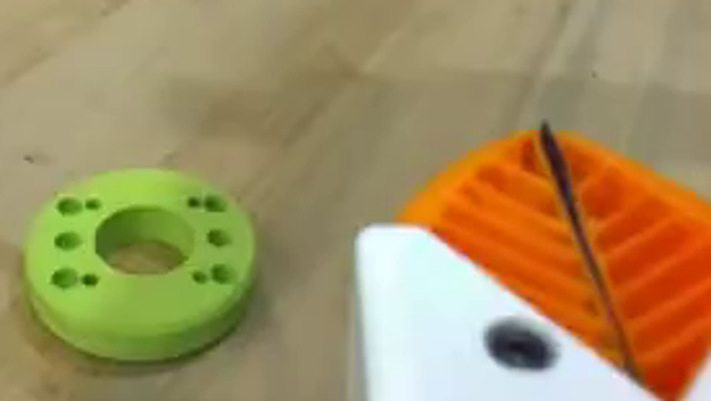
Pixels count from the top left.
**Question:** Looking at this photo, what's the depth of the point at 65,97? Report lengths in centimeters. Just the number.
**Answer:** 44.8

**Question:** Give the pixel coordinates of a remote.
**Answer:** Can't see any remote.

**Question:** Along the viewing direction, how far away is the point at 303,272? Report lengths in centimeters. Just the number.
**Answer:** 38.8

